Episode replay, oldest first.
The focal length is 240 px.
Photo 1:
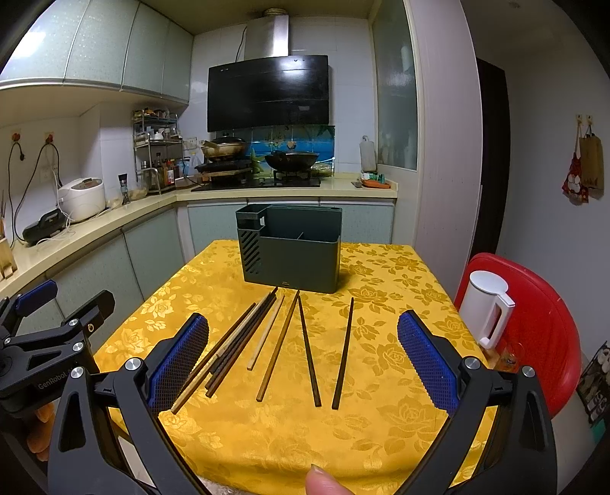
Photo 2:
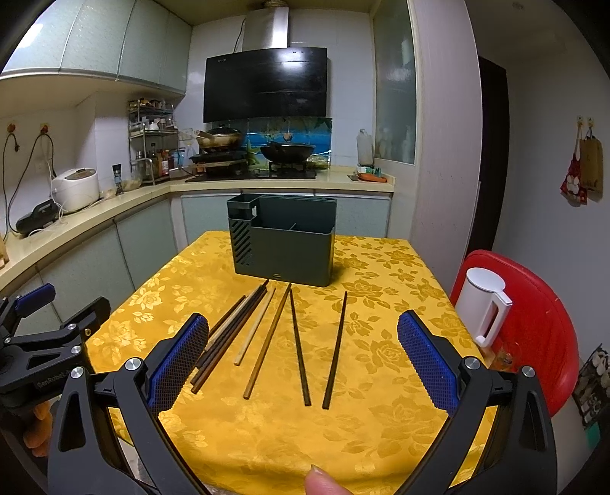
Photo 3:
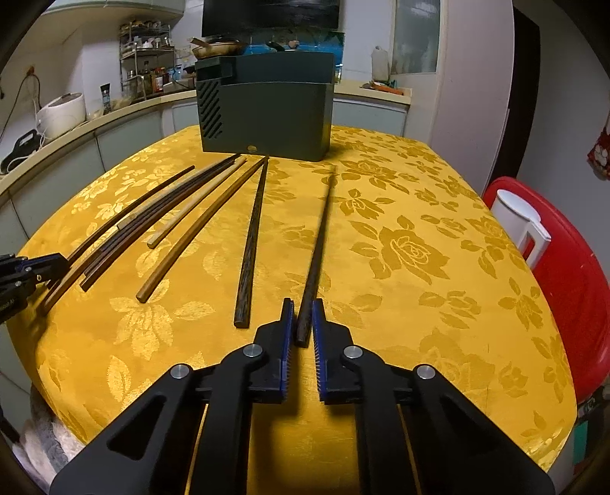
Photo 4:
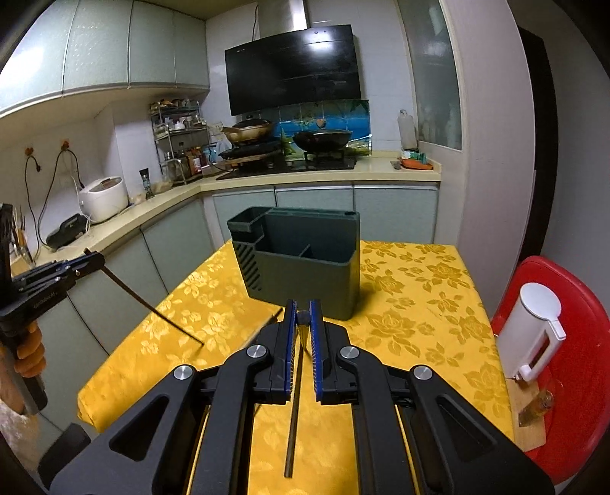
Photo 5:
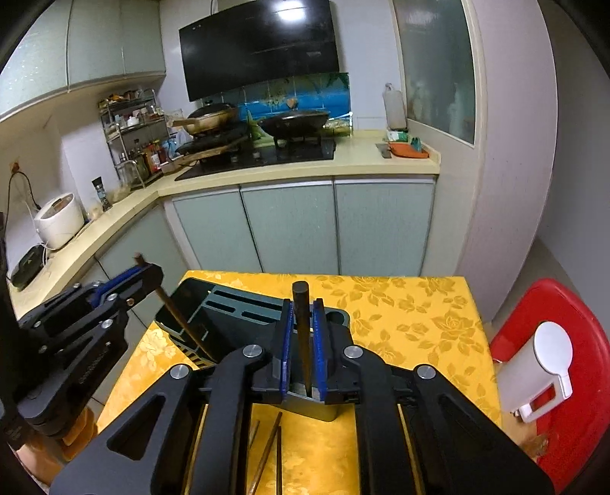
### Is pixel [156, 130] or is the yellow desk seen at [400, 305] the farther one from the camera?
pixel [156, 130]

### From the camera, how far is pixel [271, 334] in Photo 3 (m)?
0.09

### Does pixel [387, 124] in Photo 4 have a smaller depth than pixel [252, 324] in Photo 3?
No.

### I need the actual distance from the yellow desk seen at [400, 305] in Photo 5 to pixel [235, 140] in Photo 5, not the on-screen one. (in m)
1.01

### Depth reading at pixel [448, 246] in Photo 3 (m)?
0.18

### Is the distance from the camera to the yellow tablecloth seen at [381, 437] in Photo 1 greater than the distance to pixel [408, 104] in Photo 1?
No.

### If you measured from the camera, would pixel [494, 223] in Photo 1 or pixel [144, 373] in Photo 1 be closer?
pixel [144, 373] in Photo 1

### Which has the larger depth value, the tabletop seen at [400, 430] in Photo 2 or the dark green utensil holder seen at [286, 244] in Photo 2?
dark green utensil holder

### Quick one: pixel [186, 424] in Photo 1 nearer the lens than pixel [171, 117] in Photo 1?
Yes.

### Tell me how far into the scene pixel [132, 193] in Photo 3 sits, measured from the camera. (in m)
0.24

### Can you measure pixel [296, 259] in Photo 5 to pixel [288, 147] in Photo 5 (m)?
0.53

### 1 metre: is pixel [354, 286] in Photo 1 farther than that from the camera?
No.

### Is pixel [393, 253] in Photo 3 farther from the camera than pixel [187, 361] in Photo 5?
No.

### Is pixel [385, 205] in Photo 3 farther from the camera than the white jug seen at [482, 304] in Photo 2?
No.

